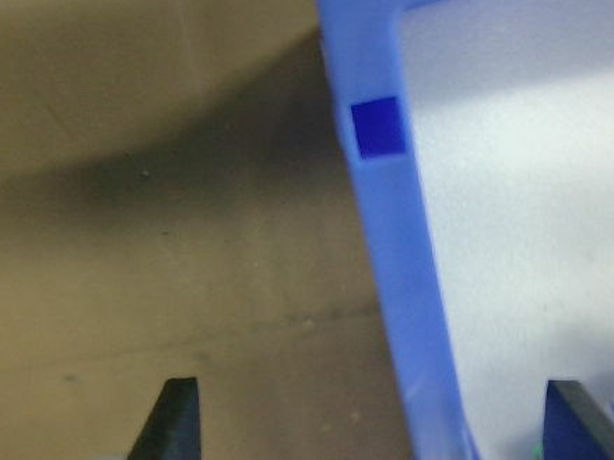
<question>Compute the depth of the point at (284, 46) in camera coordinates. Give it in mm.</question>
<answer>Estimated at 220 mm.</answer>
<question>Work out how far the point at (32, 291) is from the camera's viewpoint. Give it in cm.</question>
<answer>About 25.4 cm from the camera.</answer>
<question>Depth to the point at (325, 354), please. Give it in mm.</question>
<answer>Somewhere near 261 mm.</answer>
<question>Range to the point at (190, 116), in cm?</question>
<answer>22.9 cm.</answer>
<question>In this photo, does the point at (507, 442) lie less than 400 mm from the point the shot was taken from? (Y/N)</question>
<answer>Y</answer>
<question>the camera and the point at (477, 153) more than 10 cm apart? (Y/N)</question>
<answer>Y</answer>
